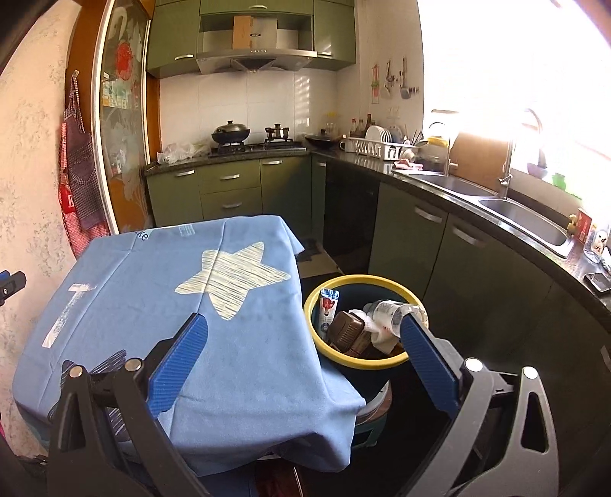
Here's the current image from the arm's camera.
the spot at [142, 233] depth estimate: 54.9 centimeters
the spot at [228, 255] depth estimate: 49.2 centimeters
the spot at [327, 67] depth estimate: 172.6 centimeters
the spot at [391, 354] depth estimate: 37.8 centimeters
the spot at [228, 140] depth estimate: 165.2 centimeters
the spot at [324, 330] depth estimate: 43.9 centimeters
